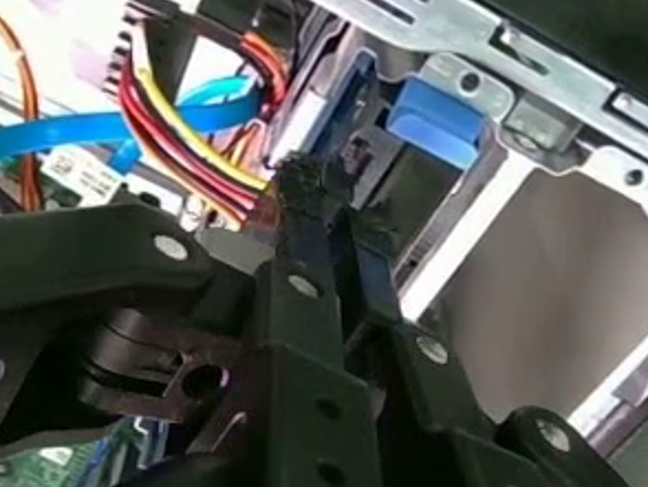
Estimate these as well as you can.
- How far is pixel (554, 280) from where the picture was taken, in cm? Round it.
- Approximately 26 centimeters.
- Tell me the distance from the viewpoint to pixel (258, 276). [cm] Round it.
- About 12 centimeters.
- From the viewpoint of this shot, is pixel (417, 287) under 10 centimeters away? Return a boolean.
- false
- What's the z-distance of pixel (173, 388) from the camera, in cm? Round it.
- Approximately 11 centimeters.
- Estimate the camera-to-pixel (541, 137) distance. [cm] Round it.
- Maybe 16 centimeters.
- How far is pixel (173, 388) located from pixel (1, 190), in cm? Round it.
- 18 centimeters
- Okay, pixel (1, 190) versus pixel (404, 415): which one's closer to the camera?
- Closer: pixel (404, 415)
